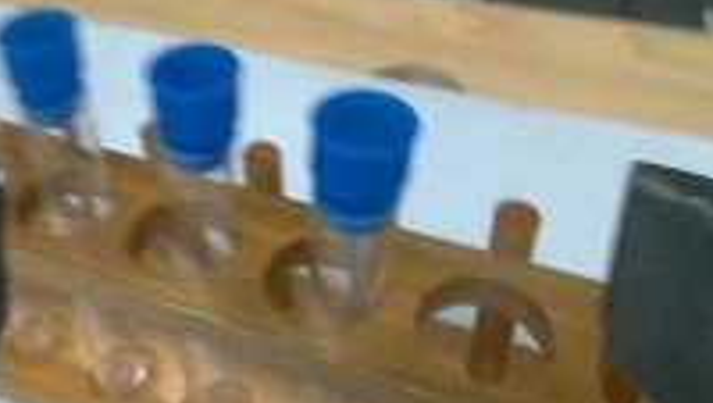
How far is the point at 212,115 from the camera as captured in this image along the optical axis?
0.128 m

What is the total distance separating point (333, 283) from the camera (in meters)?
0.135

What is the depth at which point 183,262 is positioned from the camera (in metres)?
0.151

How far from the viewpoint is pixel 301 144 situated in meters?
0.300

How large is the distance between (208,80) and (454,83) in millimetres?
240

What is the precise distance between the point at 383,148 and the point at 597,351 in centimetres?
5.4

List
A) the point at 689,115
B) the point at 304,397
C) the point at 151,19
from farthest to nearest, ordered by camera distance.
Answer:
the point at 151,19
the point at 689,115
the point at 304,397

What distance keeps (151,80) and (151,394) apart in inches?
4.46

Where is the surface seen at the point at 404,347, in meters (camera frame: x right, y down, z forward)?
(0.008, 0.025, 0.139)

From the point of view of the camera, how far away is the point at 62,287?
6.09 inches

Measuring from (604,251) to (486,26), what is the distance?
0.523 feet

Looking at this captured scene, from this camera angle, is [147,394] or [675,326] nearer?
[675,326]

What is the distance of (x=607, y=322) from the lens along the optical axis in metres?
0.097

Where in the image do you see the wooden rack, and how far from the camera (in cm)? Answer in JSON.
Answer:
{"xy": [401, 308], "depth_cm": 14.4}

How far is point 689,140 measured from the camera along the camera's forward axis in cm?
30.1

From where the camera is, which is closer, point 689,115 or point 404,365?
point 404,365

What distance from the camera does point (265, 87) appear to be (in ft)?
1.065

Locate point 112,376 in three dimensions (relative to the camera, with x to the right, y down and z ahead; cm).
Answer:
(-6.7, 4.8, 20.7)
